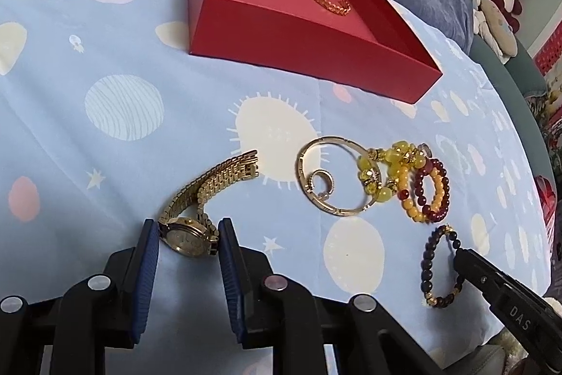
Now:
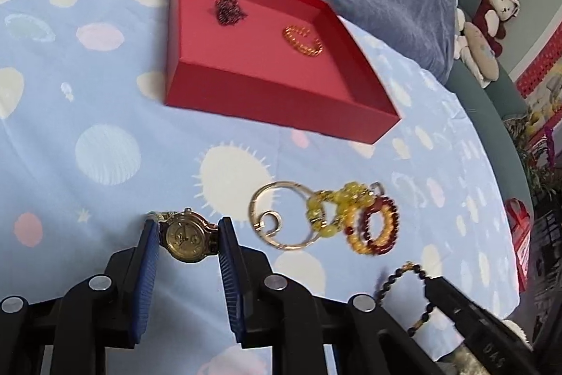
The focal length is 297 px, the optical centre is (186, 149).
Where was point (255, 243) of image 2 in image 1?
[304, 211]
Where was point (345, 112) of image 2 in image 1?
[388, 63]
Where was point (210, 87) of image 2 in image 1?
[242, 28]
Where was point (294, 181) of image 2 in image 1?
[342, 137]
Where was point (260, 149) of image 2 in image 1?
[301, 102]
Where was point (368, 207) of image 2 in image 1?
[420, 168]
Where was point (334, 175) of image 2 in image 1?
[382, 134]
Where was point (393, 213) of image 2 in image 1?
[443, 177]
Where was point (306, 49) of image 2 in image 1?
[335, 7]
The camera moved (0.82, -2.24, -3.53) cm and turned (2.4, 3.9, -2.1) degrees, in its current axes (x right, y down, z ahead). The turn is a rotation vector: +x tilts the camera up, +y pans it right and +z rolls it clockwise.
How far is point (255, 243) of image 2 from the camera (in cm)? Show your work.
Same point in image 1: (304, 211)
Lens distortion: too large to triangulate
Depth ≈ 19.2 cm
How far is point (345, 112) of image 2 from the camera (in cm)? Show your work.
Same point in image 1: (388, 63)
Lens distortion: too large to triangulate
Depth ≈ 24.3 cm
